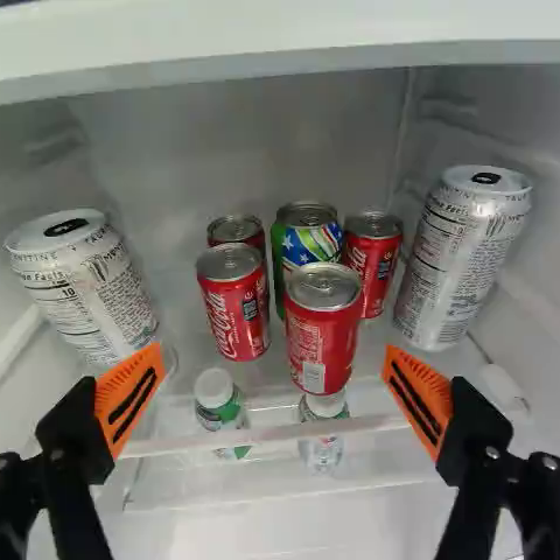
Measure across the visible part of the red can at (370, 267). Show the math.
Physical size ≈ 11.3 cm
Opposite edges: (368, 319), (373, 212)
Apparent size = sqrt((373 - 368)^2 + (319 - 212)^2) = 107 px
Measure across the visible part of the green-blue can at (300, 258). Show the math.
Physical size ≈ 6.1 cm
Opposite edges: (273, 260), (341, 256)
Apparent size = sqrt((341 - 273)^2 + (260 - 256)^2) = 68 px
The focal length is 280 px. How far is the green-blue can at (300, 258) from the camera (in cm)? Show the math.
Depth = focal length * physical size / apparent size = 280 * 6.1 / 68 = 25.1 cm
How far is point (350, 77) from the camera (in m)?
0.313
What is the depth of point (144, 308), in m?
0.212
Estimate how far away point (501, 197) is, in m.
0.174
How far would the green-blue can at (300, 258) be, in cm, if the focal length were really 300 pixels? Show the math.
Depth = focal length * physical size / apparent size = 300 * 6.1 / 68 = 26.9 cm
